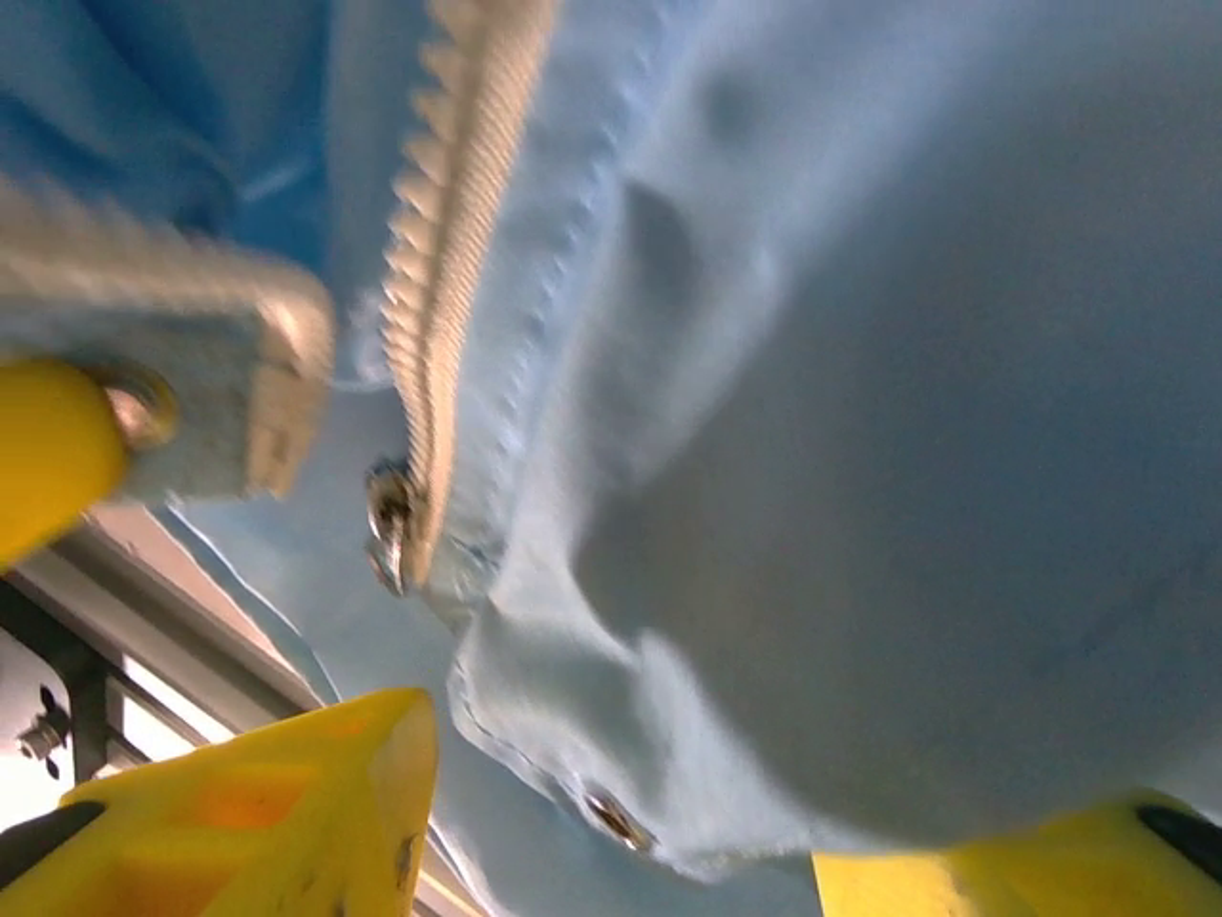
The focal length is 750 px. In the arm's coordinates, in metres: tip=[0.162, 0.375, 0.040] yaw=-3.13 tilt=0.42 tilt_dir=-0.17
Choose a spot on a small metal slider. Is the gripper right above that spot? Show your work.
Small metal slider: at (392, 528)
Going straight down, the gripper lands at: (636, 697)
Error right in the picture ≈ -0.048 m
Error up in the picture ≈ 0.010 m
Picture right, in the arm's axes = (cos(yaw), sin(yaw)) = (cos(-3.13), sin(-3.13)) = (-1.000, -0.012)
Picture up, in the arm's axes = (-sin(yaw), cos(yaw)) = (0.012, -1.000)
Move = error right × picture right + error up × picture up = -0.048 × (-1.000, -0.012) + 0.010 × (0.012, -1.000) = (0.048, -0.009) m
Goal = tip + move = (0.162, 0.375) + (0.048, -0.009) = (0.210, 0.366) m
Distance to move = √(0.048² + (-0.009)²) = 0.049 m
Lined up (within 0.02 m)? 0.049 ≥ 0.02, so no
